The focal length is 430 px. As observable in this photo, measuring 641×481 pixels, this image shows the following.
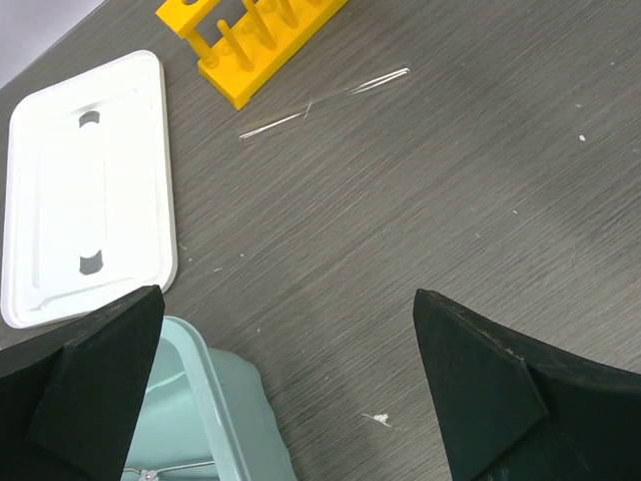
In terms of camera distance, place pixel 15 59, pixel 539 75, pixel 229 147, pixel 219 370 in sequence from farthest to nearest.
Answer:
pixel 15 59, pixel 229 147, pixel 539 75, pixel 219 370

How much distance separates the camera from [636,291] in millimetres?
325

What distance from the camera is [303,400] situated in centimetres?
36.1

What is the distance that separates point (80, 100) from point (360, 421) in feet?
1.572

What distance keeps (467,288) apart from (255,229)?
0.639 ft

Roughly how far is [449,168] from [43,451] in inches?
14.18

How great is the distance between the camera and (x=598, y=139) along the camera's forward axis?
35.7 cm

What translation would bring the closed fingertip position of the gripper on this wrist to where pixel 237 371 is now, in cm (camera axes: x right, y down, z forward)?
(-5.0, 7.9, 17.1)

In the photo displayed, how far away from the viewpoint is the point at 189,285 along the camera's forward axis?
1.361 ft

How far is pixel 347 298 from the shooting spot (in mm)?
375

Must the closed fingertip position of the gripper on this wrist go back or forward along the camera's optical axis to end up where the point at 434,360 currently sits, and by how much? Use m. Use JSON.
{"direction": "back", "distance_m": 0.020}

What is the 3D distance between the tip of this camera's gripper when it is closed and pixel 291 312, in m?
0.239

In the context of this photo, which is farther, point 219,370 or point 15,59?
point 15,59

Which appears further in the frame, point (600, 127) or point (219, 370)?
point (600, 127)

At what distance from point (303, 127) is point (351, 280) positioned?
16.0 cm

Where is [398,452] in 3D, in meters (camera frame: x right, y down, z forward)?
(0.059, 0.163, 0.335)

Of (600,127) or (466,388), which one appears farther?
(600,127)

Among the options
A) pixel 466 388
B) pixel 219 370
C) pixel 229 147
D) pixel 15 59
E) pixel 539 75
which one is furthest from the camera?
pixel 15 59

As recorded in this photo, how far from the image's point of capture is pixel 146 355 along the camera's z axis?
13.0 centimetres

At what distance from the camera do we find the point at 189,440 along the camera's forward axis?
0.372 meters

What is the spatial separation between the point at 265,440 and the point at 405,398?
0.113 m

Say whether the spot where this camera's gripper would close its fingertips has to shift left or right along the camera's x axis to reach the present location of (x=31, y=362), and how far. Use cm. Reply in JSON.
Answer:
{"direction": "left", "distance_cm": 4.1}

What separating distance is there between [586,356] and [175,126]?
0.435 metres

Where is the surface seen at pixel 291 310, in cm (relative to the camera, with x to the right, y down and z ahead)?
(-2.6, 6.2, 38.4)

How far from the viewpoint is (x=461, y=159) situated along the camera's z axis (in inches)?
14.98

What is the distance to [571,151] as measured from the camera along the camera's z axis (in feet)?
1.182

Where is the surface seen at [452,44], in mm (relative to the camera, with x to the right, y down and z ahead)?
(122, -183, 410)
